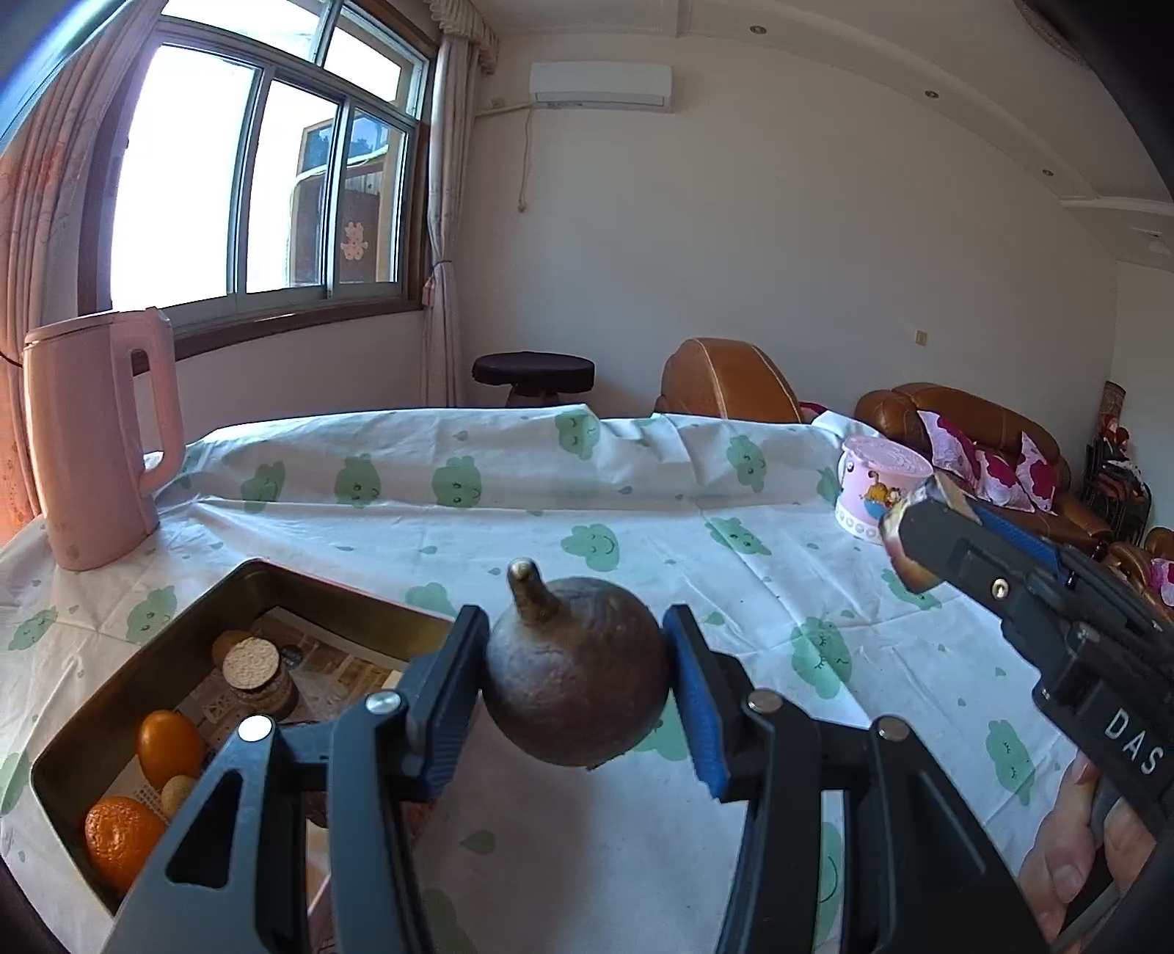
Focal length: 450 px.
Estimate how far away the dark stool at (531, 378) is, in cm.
211.7
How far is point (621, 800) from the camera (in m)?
0.158
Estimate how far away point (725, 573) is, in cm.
31.5
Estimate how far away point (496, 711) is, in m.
0.095
